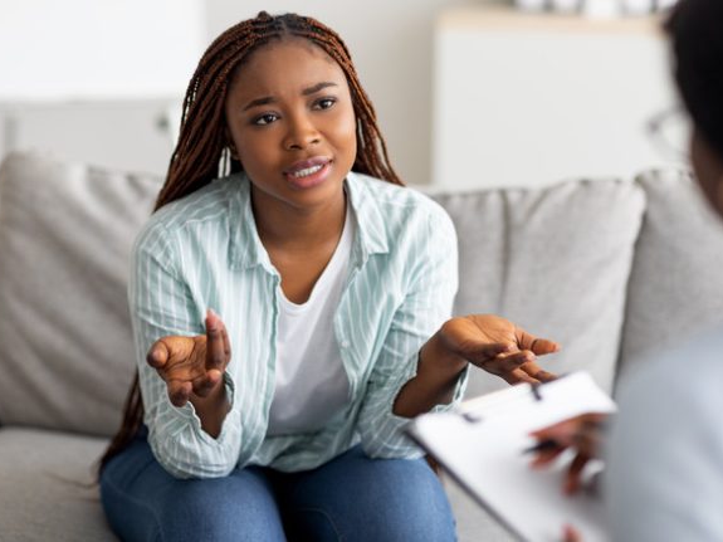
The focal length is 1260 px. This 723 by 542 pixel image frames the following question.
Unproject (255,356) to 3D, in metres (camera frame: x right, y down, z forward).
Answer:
(-0.13, 0.11, 1.60)

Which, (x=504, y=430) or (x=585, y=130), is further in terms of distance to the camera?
(x=585, y=130)

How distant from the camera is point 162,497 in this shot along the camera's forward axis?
1.57 metres

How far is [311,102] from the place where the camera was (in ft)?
5.03

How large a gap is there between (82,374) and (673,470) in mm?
1404

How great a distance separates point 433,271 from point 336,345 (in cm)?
16

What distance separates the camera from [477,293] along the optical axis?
1.93 meters

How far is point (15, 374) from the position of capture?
2.06 m

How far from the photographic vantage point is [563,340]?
6.35 feet

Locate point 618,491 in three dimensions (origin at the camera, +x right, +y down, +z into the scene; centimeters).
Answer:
(16, 14, 81)

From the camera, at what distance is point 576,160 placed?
309 cm

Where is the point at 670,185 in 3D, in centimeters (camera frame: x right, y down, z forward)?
(48, -13, 197)

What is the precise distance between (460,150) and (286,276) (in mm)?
1522

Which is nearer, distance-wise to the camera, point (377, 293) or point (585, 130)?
point (377, 293)

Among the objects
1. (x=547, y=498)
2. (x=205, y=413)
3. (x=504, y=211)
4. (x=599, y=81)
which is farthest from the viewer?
(x=599, y=81)

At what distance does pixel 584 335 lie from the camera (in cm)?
193

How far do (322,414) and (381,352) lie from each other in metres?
0.12

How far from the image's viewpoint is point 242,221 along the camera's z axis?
5.36ft

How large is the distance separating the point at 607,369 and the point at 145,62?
1.50m

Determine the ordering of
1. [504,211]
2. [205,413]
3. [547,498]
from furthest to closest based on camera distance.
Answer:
[504,211] → [205,413] → [547,498]

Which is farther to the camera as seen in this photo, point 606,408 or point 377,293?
point 377,293

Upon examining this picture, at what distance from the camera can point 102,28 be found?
2.96 m

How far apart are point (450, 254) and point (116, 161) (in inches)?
85.6
